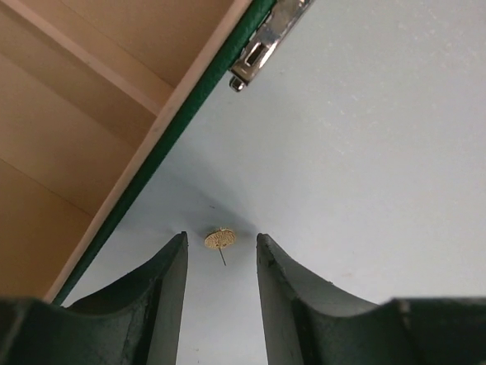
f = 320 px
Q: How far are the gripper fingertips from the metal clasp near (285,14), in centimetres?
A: roughly 10.1 centimetres
